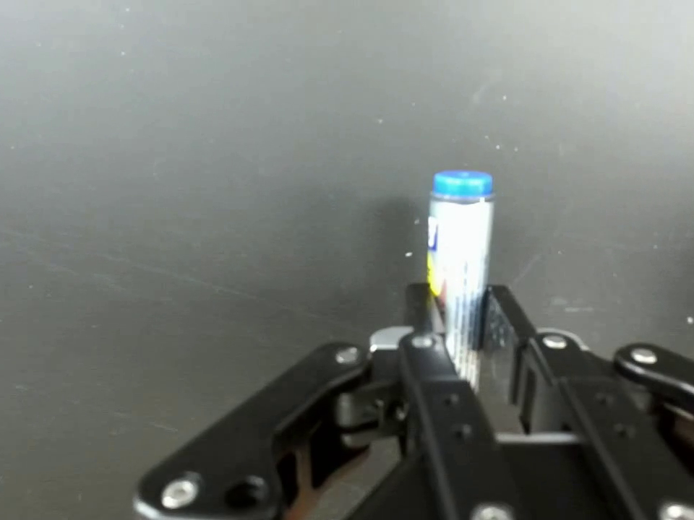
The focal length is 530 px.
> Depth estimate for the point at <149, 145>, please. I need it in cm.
19.6 cm
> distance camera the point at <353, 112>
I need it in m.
0.194 m
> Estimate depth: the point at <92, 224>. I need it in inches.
8.0 in
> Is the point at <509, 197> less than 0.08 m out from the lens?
Nope
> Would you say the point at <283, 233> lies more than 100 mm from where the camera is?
Yep
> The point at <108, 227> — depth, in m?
0.203 m
